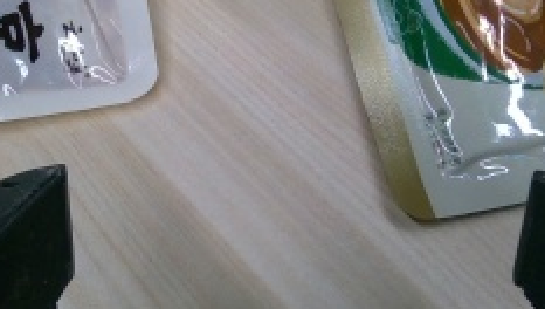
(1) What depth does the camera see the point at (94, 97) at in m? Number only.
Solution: 0.150
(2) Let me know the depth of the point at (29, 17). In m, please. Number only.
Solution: 0.150
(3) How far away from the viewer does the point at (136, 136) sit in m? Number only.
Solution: 0.149
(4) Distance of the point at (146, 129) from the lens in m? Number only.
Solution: 0.150
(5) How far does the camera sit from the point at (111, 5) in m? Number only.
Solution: 0.156
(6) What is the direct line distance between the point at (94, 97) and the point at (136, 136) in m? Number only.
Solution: 0.018
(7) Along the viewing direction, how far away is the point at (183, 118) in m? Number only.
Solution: 0.151
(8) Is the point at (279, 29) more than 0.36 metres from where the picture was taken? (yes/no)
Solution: No
